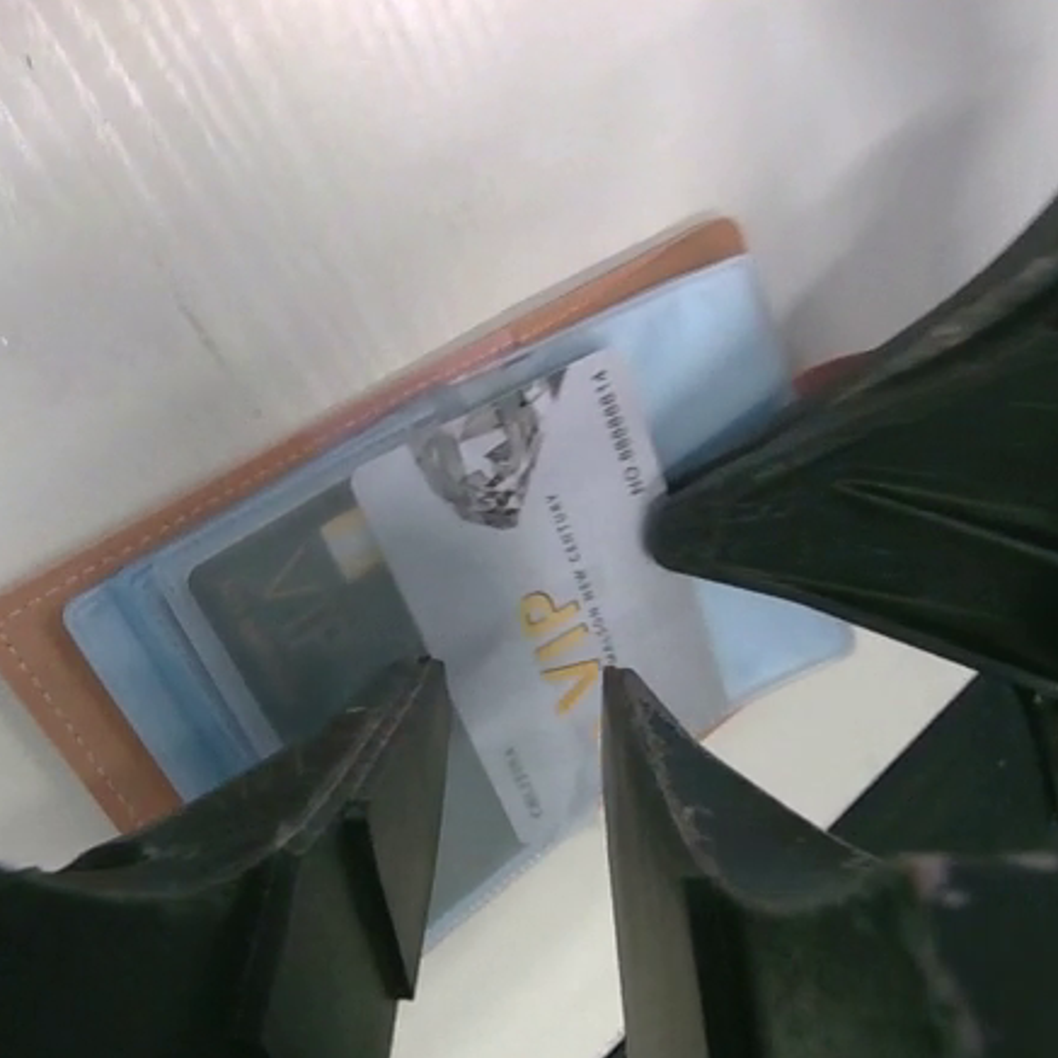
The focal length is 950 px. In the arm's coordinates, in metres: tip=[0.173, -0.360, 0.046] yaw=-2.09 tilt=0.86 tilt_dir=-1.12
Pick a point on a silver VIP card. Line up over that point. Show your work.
Silver VIP card: pixel (541, 565)
Spot straight below the gripper: (447, 623)
Offset right in the image ≈ 0.020 m
Offset up in the image ≈ 0.008 m
Image right, in the arm's axes = (cos(yaw), sin(yaw)) = (cos(-2.09), sin(-2.09)) = (-0.496, -0.868)
Image up, in the arm's axes = (-sin(yaw), cos(yaw)) = (0.868, -0.496)
Move = offset right * image right + offset up * image up = 0.020 * (-0.496, -0.868) + 0.008 * (0.868, -0.496) = (-0.003, -0.021) m
Target = tip + move = (0.173, -0.360) + (-0.003, -0.021) = (0.170, -0.381) m
Distance to move = sqrt((-0.003)^2 + (-0.021)^2) = 0.021 m
Lined up before moving (within 0.02 m)? 0.021 >= 0.02, so no
